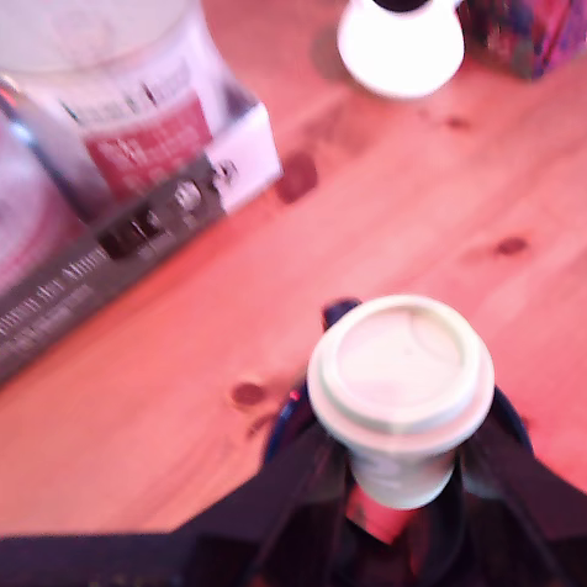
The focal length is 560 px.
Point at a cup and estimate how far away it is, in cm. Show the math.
Location: (402, 370)
Edges: (337, 439), (485, 347)
Size in the image = √((485 - 337)² + (439 - 347)²) = 174 px
Real size ≈ 3.3 cm
Distance = focal length · real size / size in the image = 560 · 3.3 / 174 = 10.6 cm
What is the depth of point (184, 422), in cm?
26.8
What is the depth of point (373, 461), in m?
0.106
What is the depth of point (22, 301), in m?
0.251
